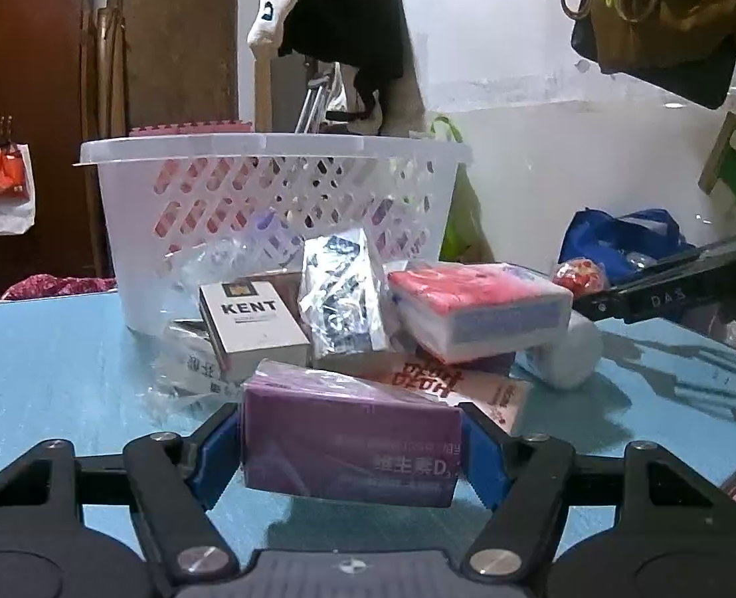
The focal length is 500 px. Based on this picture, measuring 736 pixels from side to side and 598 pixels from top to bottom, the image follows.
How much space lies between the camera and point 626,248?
0.782 meters

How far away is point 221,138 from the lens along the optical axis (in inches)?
10.57

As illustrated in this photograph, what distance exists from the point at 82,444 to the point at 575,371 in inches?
9.76

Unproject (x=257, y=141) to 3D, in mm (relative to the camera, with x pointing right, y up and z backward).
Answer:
(-65, 93, -279)

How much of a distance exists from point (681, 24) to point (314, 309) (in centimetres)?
55.8

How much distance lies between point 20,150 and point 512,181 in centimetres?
207.8

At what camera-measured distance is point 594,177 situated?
0.856m

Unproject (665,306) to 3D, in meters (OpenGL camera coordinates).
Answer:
(0.161, -0.004, -0.234)

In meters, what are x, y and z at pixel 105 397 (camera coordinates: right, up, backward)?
(-0.135, -0.051, -0.226)

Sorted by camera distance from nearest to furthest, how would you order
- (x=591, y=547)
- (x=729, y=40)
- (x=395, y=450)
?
(x=591, y=547) → (x=395, y=450) → (x=729, y=40)

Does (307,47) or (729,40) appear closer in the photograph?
(729,40)

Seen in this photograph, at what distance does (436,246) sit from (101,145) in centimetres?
24.9

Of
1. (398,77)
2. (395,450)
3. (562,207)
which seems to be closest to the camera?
(395,450)

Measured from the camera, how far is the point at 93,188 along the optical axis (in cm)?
212.3

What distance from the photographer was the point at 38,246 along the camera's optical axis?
195.5 cm

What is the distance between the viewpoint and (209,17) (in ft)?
8.007

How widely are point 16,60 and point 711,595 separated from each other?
2.591m

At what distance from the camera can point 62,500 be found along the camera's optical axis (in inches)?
2.61

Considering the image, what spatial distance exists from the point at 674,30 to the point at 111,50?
2649mm

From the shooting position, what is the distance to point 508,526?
0.066m

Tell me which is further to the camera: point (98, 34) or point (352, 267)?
point (98, 34)

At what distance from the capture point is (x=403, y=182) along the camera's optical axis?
339 millimetres

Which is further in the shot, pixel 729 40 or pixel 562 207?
pixel 562 207
